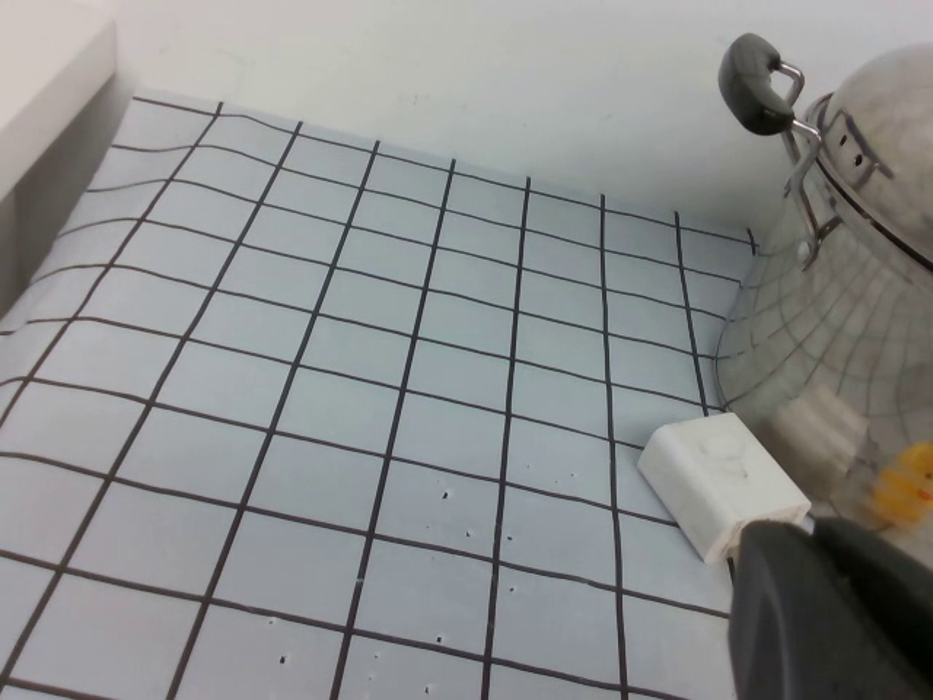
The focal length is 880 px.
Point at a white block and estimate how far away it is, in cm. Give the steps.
Position in the image: (707, 467)
Edges: (674, 513), (765, 450)
Apparent size = √((765 − 674)² + (513 − 450)²) = 111 px
Physical size ≈ 4.7 cm
Distance from the camera = focal length × physical size ÷ apparent size = 880 × 4.7 ÷ 111 = 37.3 cm
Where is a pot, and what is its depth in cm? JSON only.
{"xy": [824, 356], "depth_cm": 37.4}
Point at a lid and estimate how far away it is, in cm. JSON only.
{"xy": [876, 120], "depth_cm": 38.1}
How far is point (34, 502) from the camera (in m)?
0.315
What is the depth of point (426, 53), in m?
0.510
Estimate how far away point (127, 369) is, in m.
0.373
